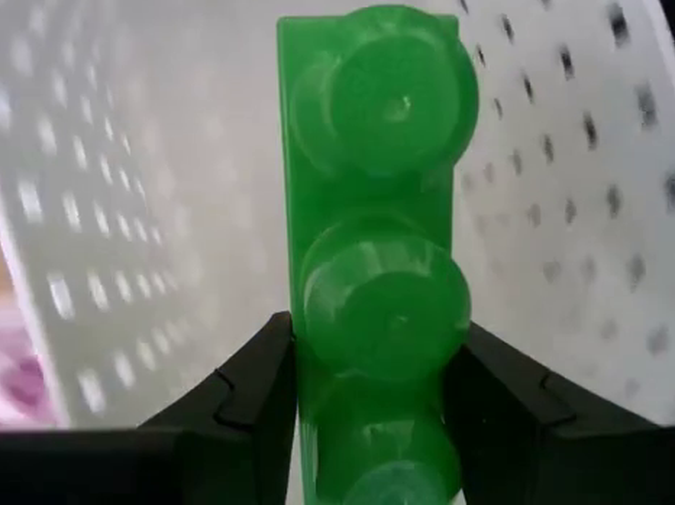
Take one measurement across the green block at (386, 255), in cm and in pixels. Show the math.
Physical span ≈ 2.9 cm
Edge pixels: (289, 260), (449, 252)
Apparent span = √((449 − 289)² + (260 − 252)²) = 160 px
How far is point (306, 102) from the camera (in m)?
0.072
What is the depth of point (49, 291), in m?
0.092
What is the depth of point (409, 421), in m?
0.080
